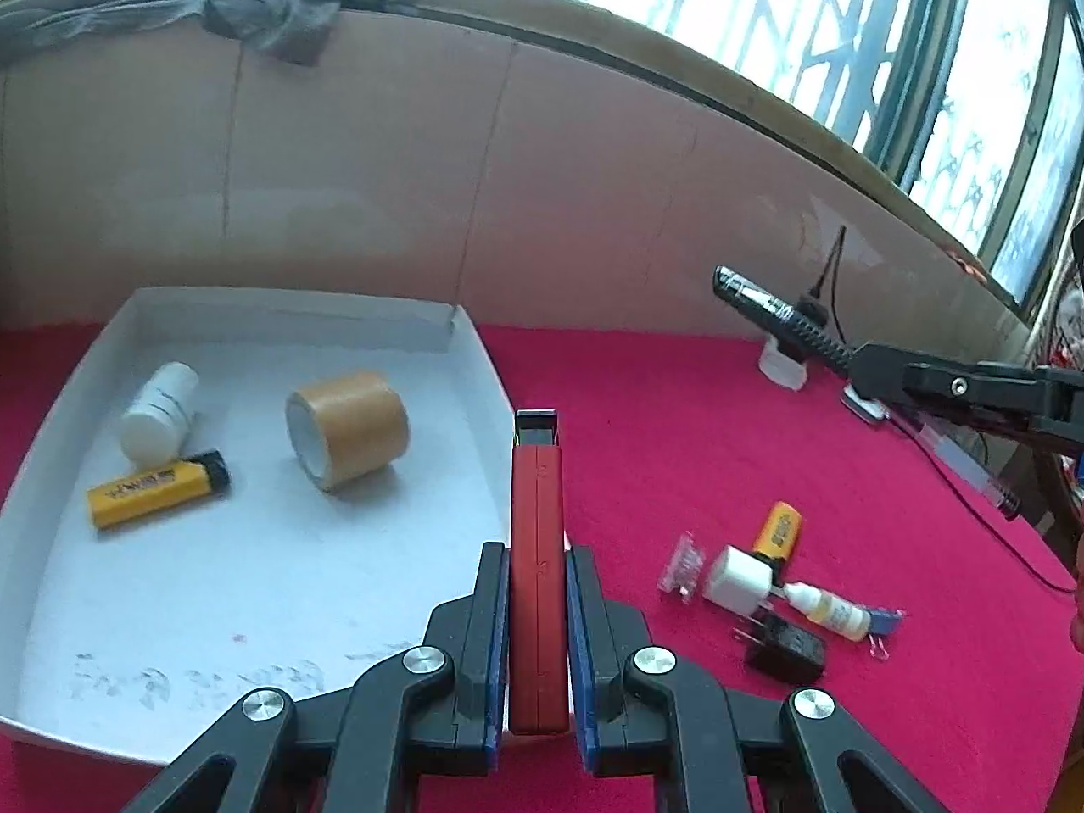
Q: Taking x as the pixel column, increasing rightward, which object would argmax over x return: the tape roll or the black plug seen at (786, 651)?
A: The black plug.
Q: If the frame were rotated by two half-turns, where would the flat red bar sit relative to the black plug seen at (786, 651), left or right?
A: Left.
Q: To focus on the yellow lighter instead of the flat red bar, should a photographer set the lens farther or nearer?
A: Farther.
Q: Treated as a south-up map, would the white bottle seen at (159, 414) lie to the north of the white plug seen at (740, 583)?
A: No.
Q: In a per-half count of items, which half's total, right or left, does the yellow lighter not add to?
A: Right.
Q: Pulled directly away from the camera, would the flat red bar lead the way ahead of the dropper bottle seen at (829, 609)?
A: No.
